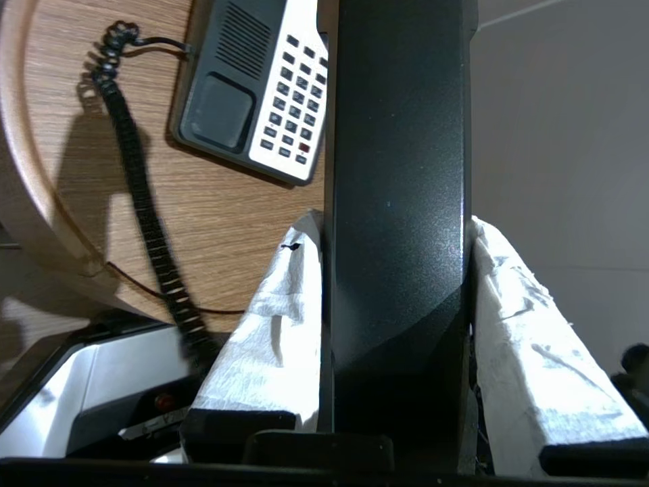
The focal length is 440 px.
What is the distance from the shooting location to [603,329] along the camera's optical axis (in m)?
0.708

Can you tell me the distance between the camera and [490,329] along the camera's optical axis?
96 mm

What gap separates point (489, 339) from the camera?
9.7 cm

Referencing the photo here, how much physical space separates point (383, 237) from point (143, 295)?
298 millimetres

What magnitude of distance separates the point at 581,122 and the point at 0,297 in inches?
42.56

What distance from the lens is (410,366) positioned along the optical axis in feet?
0.364

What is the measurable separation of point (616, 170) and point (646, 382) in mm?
633

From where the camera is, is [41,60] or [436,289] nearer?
[436,289]

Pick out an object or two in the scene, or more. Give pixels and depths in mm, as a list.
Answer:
- black phone handset [397,170]: 115 mm

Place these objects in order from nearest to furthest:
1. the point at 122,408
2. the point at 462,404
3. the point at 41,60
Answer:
1. the point at 462,404
2. the point at 41,60
3. the point at 122,408

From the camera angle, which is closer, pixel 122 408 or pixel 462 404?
pixel 462 404

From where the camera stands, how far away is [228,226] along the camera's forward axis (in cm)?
46.2

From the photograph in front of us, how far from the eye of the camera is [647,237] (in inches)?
26.43

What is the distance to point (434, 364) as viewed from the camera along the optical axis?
0.361ft

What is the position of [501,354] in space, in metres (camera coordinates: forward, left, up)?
(0.089, -0.037, -0.023)

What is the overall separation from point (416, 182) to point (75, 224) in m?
0.306

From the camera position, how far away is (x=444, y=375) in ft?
0.360

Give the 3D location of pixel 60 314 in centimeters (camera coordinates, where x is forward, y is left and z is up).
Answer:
(87.1, 50.7, -13.7)
